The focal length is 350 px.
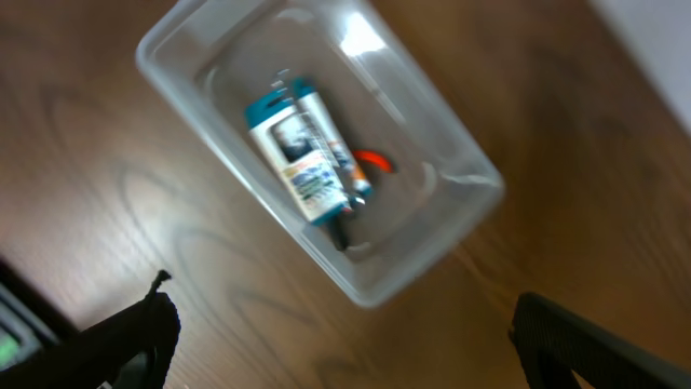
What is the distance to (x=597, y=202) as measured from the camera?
45.7cm

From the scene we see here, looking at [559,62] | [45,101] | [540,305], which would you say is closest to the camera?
[540,305]

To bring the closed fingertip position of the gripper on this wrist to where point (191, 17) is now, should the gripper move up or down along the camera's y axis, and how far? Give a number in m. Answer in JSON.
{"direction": "up", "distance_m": 0.190}

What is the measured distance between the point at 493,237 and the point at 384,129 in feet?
0.643

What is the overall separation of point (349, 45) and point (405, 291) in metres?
0.304

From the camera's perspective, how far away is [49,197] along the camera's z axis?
15.25 inches

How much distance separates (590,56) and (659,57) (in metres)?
0.078

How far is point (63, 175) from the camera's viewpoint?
1.271 feet

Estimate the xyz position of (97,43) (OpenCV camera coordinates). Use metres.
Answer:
(-0.268, -0.164, 0.381)

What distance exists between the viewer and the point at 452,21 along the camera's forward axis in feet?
1.378

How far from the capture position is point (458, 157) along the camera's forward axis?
0.432 metres

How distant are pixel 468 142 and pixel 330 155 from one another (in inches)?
5.44

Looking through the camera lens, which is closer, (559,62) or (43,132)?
(43,132)

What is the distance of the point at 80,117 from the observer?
1.261 feet

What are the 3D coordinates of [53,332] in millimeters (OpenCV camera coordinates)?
(-329, 159, 396)

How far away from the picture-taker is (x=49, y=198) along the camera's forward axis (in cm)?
38.7

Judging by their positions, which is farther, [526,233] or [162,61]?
[526,233]

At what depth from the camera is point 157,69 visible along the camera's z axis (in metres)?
0.305

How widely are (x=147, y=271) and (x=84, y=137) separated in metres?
0.165

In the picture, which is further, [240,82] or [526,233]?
[526,233]

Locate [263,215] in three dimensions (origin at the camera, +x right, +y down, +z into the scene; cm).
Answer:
(-9.2, 2.7, 41.2)

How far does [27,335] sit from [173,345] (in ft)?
1.450

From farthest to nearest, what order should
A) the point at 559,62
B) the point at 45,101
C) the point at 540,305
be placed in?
the point at 559,62 → the point at 45,101 → the point at 540,305

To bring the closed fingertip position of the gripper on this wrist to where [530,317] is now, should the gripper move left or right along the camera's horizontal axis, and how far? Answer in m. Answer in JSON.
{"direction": "right", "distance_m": 0.047}

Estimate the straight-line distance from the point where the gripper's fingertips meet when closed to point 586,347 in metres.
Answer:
0.055

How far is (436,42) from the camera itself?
0.420 metres

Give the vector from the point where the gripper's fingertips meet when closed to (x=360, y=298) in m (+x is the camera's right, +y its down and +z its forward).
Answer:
(0.017, 0.066, 0.239)
